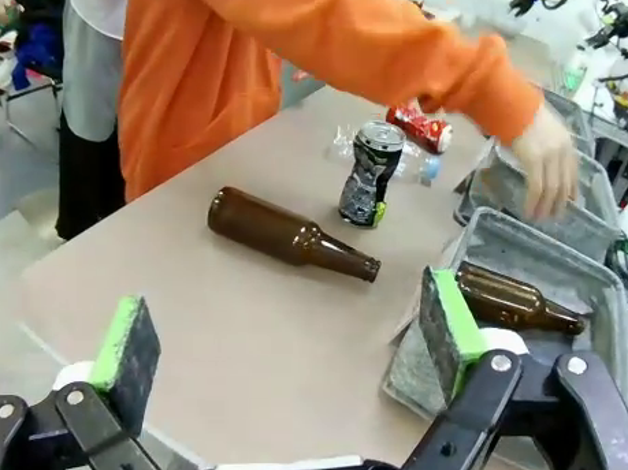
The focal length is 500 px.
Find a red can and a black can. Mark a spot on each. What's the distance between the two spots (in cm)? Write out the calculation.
Red can: at (430, 133), depth ~ 85.0 cm
Black can: at (378, 144), depth ~ 55.0 cm
Difference in the image plane ~ 16.6 cm
Depth difference = 85.0 - 55.0 = 30.0 cm
Straight-line distance = sqrt(difference in the image plane**2 + depth difference**2) = sqrt(16.6**2 + 30.0**2) = 34.3 cm
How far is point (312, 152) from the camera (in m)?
0.768
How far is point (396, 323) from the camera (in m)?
0.489
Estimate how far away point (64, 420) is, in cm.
8.6
